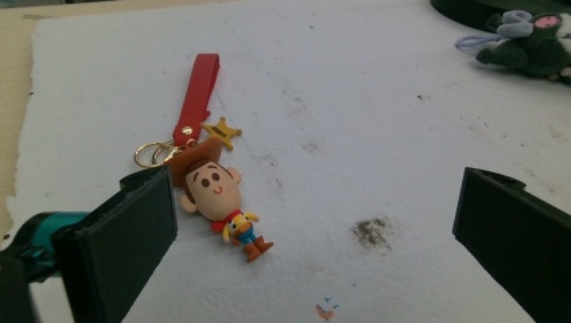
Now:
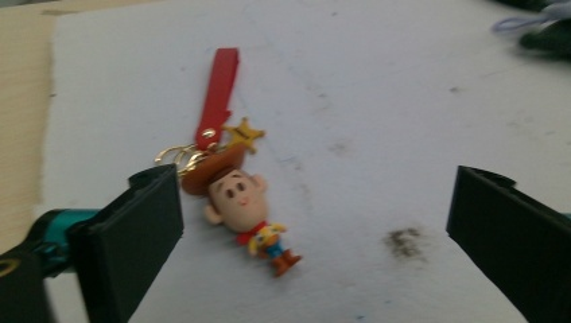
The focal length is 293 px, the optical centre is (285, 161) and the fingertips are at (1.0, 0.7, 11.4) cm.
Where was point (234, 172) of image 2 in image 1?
[211, 164]
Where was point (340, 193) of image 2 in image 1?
[311, 187]
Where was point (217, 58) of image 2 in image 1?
[197, 63]
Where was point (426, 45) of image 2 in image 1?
[395, 57]
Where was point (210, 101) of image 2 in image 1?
[189, 102]
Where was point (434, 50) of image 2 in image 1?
[402, 62]
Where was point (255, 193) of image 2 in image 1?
[229, 183]
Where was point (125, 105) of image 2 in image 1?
[105, 104]
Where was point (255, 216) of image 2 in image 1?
[229, 204]
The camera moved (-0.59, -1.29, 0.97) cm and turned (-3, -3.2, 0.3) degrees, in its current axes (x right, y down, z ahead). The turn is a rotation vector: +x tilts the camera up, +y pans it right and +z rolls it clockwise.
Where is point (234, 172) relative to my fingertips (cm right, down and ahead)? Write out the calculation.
In image 1: (211, 164)
Lens distortion: small
Corrected for the turn = (211, 164) rotated by (3, 3.2, -0.3) degrees = (228, 149)
Shift in y = 149 - 172 = -23 px
Pixels from centre = 149 - 161 = -12 px
Depth = (focal length * move down - pixels from centre * move ahead) / shift = (293 * (-1.29) - (-12) * 0.97) / (-23) = (-377.97 - (-11.64)) / (-23) = -366.33 / (-23) = 15.9 cm
Right of the camera = (x - centre x) * depth / focal length = (234 - 285) * 15.9 / 293 = -2.8 cm
Down from the camera = (y - centre y) * depth / focal length = (172 - 161) * 15.9 / 293 = 0.6 cm
Offset = (right, down, depth) - fingertips = (-2.8, 0.6, 15.9) - (1.0, 0.7, 11.4) = (-3.8, -0.1, 4.5) cm
Between the fingers? no
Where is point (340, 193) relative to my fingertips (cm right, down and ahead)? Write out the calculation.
In image 1: (311, 187)
Lens distortion: small
Corrected for the turn = (311, 187) rotated by (3, 3.2, -0.3) degrees = (328, 172)
Shift in y = 172 - 193 = -21 px
Pixels from centre = 172 - 161 = 11 px
Depth = (focal length * move down - pixels from centre * move ahead) / shift = (293 * (-1.29) - 11 * 0.97) / (-21) = (-377.97 - 10.67) / (-21) = -388.64 / (-21) = 18.5 cm
Right of the camera = (x - centre x) * depth / focal length = (340 - 285) * 18.5 / 293 = 3.5 cm
Down from the camera = (y - centre y) * depth / focal length = (193 - 161) * 18.5 / 293 = 2.0 cm
Offset = (right, down, depth) - fingertips = (3.5, 2.0, 18.5) - (1.0, 0.7, 11.4) = (2.5, 1.3, 7.1) cm
Between the fingers? no
